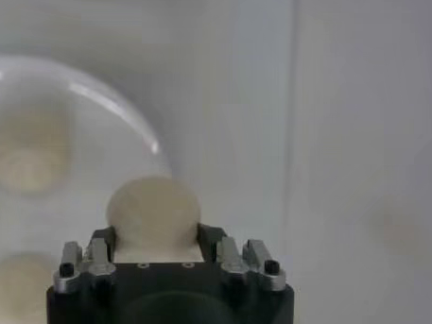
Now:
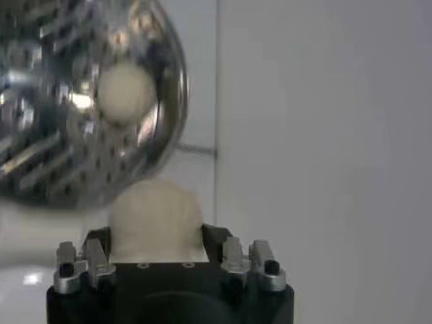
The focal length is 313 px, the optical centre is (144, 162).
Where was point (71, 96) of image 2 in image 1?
out of view
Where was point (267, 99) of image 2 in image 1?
out of view
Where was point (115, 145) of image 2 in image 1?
out of view
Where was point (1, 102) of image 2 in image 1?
out of view
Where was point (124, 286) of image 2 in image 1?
on the gripper
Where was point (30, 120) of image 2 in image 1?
out of view
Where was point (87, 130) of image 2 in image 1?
out of view
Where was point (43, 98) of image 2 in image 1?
out of view
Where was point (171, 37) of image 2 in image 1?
out of view
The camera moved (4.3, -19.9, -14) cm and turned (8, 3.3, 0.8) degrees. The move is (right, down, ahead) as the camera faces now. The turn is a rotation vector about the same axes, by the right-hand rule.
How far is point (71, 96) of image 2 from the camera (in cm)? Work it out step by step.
Same point in image 1: out of view, so can't triangulate
Depth ≈ 38.6 cm
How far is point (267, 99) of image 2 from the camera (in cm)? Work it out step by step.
Same point in image 1: out of view, so can't triangulate
Depth ≈ 55.0 cm
